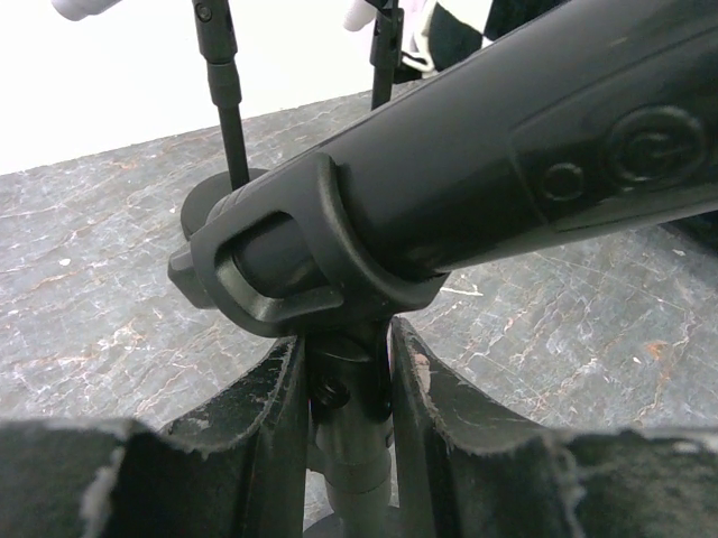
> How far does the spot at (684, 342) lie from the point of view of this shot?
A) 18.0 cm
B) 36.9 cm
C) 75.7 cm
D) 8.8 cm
B)
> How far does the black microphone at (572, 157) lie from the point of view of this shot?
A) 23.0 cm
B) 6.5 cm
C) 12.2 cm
B)
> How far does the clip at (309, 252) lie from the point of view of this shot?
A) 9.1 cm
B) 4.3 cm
A)
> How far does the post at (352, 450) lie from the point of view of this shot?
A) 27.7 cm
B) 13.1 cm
B)
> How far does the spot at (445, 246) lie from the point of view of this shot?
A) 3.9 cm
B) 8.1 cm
B)
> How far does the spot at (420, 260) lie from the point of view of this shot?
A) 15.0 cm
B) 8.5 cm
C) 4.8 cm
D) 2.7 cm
B)
